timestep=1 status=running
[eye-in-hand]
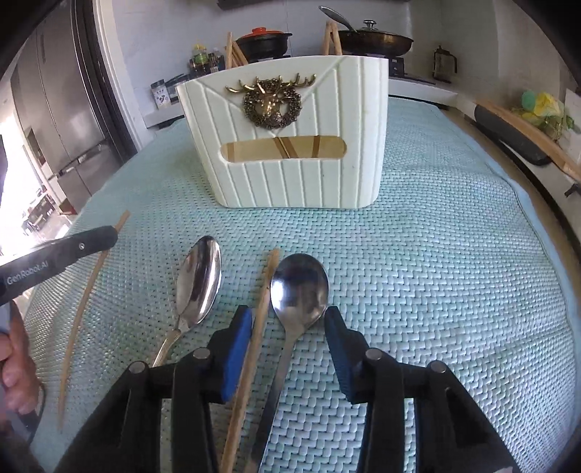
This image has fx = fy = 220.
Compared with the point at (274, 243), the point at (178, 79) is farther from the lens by 417 mm.
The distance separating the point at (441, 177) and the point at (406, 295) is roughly 170 mm.
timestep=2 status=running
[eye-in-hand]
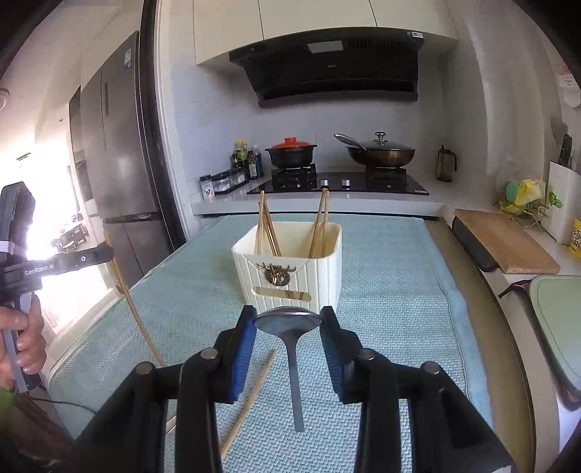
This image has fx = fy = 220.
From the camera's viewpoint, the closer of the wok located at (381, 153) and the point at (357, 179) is the wok located at (381, 153).
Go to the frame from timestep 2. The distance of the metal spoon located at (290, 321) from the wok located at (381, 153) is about 855 mm.
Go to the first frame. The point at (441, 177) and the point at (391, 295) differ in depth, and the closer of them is the point at (391, 295).
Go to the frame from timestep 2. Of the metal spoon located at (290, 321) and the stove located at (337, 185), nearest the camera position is the metal spoon.
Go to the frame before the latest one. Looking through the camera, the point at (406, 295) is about 127 mm away.
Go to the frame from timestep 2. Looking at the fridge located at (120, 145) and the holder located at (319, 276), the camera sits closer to the holder.
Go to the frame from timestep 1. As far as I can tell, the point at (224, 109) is 128 mm from the camera.
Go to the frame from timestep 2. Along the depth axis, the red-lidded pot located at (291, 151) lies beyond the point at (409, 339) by 640 mm.
